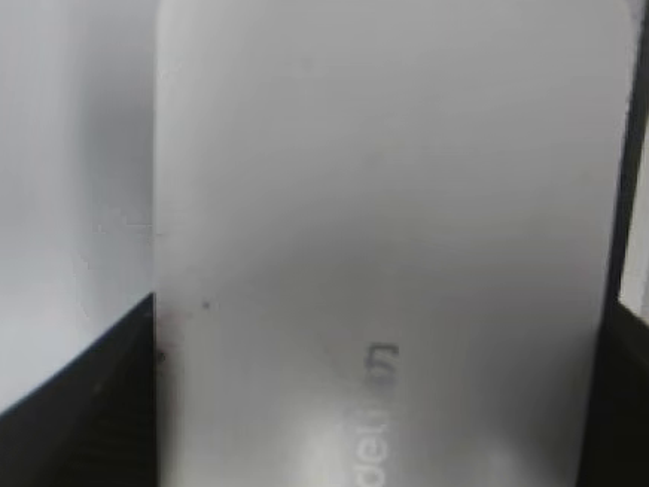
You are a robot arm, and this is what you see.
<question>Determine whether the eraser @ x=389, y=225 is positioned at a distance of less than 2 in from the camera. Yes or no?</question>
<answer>No.</answer>
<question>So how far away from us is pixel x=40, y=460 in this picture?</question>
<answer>Around 3.0 in.</answer>
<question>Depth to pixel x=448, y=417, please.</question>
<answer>Around 3.9 in.</answer>
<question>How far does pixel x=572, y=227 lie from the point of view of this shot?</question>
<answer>Around 3.7 in.</answer>
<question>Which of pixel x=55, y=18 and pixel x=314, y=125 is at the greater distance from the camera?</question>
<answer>Pixel x=55, y=18.</answer>
